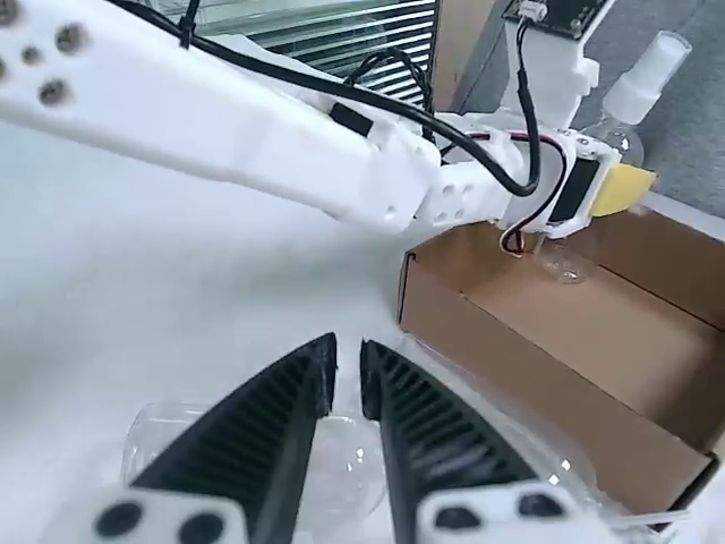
<question>What's the camera depth reading for point column 124, row 373 (inches)?</question>
<answer>9.9</answer>
<question>the depth at point column 229, row 388 (inches)?</question>
<answer>9.9</answer>
<question>I need to know: is point column 693, row 343 over 21 inches from the camera? Write 1 for yes and 0 for no.</question>
<answer>0</answer>
<question>Depth of point column 133, row 193 from the viewer (inches)?</question>
<answer>14.5</answer>
